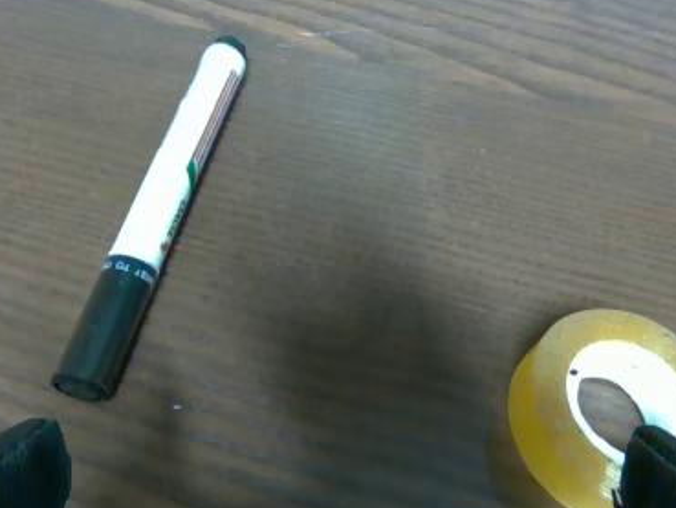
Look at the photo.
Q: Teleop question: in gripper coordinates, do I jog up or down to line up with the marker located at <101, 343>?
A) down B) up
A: A
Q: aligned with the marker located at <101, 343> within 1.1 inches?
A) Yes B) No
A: B
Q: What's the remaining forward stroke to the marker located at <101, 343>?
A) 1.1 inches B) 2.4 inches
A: B
